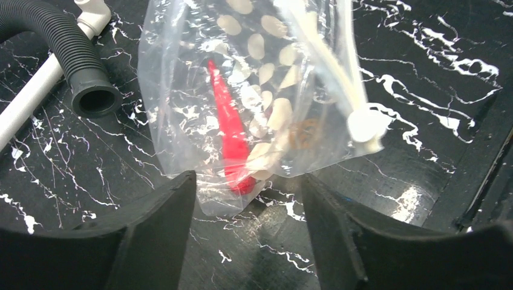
The lateral correction needed for the black corrugated hose is to the left.
The remaining forward travel before the fingers are even with the black corrugated hose is 11.1 in.
